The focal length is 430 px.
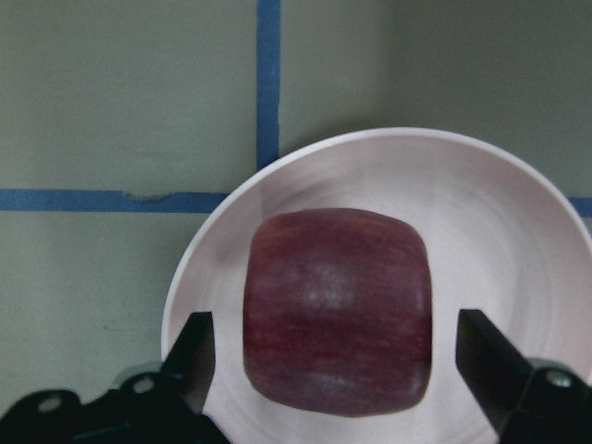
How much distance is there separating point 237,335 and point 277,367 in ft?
0.250

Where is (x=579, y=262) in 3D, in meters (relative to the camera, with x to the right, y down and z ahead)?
(0.121, 0.018, 0.190)

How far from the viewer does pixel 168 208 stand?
0.648 ft

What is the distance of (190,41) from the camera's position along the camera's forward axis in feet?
0.588

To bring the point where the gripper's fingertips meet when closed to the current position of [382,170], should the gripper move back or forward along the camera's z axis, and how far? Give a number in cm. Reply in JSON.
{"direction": "forward", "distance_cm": 2.6}

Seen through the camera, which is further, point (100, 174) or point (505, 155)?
point (100, 174)

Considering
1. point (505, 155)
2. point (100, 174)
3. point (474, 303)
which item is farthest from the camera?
point (474, 303)

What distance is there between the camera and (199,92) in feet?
0.606

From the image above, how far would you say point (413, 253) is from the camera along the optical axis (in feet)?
0.463

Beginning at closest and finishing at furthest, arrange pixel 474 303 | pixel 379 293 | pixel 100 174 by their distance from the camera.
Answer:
1. pixel 379 293
2. pixel 100 174
3. pixel 474 303

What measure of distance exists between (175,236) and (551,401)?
0.160 meters

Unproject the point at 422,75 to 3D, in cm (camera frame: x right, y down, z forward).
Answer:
(5.2, -6.3, 18.8)

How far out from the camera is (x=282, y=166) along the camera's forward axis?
165mm

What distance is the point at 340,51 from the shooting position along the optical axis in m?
0.184

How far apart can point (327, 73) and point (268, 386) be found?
127 mm

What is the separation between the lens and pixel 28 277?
20.3cm

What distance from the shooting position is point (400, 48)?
0.185m

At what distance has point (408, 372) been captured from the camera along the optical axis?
13.2 cm

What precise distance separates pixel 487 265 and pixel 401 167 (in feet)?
0.228

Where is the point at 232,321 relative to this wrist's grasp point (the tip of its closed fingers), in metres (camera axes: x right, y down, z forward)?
(-0.045, 0.009, 0.045)

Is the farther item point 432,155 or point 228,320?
point 228,320

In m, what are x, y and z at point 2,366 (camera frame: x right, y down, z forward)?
(-0.150, 0.073, 0.215)

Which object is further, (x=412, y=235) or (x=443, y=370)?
(x=443, y=370)

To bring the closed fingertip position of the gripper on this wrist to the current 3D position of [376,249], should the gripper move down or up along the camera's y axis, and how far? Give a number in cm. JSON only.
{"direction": "up", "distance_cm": 2.9}

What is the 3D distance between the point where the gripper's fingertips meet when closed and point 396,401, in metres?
0.034

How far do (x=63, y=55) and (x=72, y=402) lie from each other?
0.473ft
